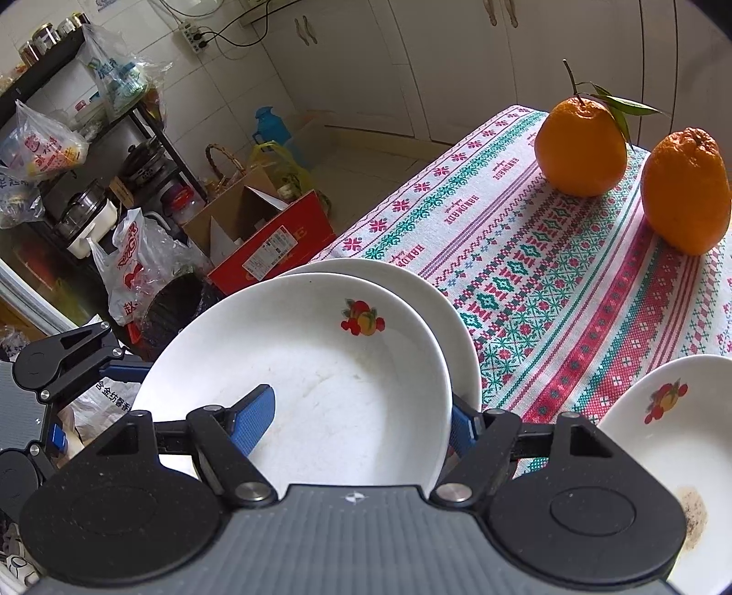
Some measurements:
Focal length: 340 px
- I'm trying to tell which is farther from the camera, the point at 400,393 or the point at 275,178.
- the point at 275,178
- Is the point at 311,43 nearer to the camera than the point at 574,275, or the other way round?
- the point at 574,275
- what depth is the point at 303,420 at
Measure in cm.
- 15.9 cm
- From the camera, how far is the point at 419,456 in cm?
- 12.2 cm
- What is the distance between the camera and the point at 555,324 in cm?
- 17.9 cm
